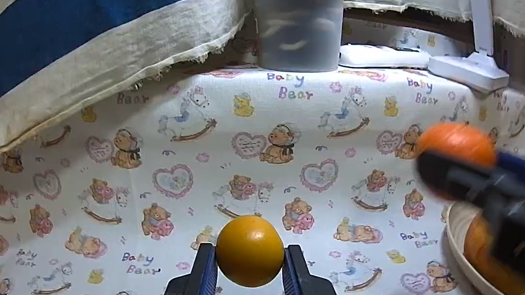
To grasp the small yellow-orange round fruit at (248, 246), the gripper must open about 1.0 inches.
